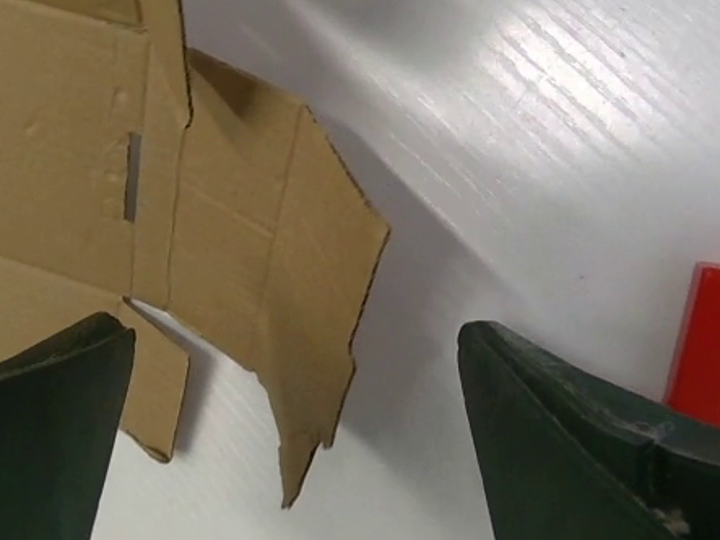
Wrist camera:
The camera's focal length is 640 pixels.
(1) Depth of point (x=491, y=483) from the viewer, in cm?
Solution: ~13.0 centimetres
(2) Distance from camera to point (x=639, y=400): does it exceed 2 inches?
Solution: yes
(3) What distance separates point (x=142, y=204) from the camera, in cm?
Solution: ~19.8 centimetres
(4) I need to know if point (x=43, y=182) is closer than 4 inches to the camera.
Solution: no
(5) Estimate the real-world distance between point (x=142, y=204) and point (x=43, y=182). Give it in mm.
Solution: ~40 millimetres
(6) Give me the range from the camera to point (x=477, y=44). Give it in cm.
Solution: ~16.6 centimetres
